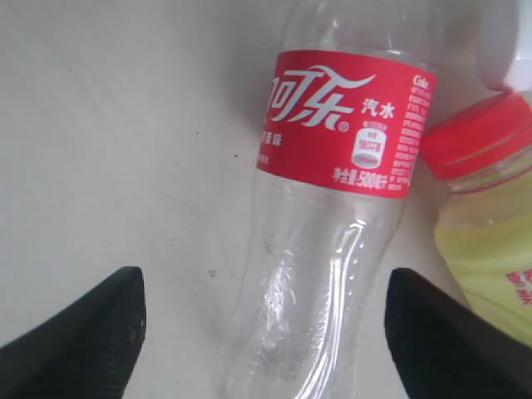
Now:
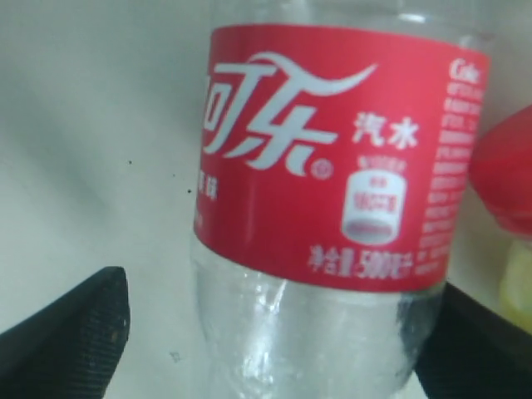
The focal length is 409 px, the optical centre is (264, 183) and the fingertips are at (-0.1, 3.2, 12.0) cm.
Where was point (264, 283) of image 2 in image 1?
[304, 191]
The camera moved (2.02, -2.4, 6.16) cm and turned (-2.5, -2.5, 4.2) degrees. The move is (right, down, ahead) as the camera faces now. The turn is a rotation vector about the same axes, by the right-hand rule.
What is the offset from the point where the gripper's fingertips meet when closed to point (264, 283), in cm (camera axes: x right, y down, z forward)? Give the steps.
In image 1: (304, 191)
Lens distortion: small
Corrected for the turn = (304, 191) rotated by (2.5, 2.5, -4.2) degrees = (322, 170)
Parallax in y = 170 - 283 = -113 px
Pixels from centre = 170 - 183 = -13 px
Depth = (focal length * move down - pixels from centre * move ahead) / parallax = (409 * (-2.4) - (-13) * 6.16) / (-113) = (-981.6 - (-80.08)) / (-113) = -901.52 / (-113) = 8.0 cm
Right of the camera = (x - centre x) * depth / focal length = (264 - 264) * 8.0 / 409 = 0.0 cm
Down from the camera = (y - centre y) * depth / focal length = (283 - 183) * 8.0 / 409 = 2.0 cm
Offset = (right, down, depth) - fingertips = (0.0, 2.0, 8.0) - (-0.1, 3.2, 12.0) = (0.1, -1.2, -4.0) cm
Would the fingertips close on that exact spot? no
